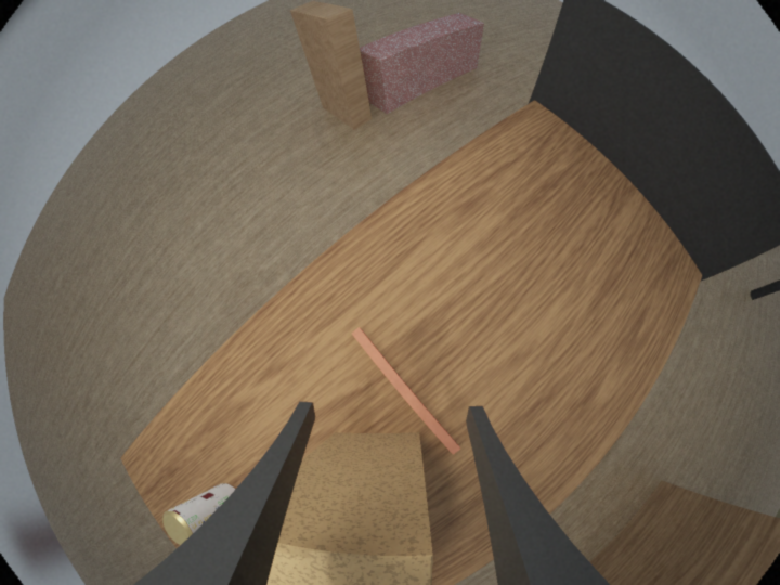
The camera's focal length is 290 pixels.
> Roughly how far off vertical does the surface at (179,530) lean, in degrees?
89 deg
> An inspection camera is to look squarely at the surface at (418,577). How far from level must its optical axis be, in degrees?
90 deg
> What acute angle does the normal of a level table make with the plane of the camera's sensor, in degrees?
75 deg
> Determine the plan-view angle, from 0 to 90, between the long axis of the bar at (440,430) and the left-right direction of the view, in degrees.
51 deg
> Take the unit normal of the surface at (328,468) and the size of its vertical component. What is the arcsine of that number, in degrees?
0 deg
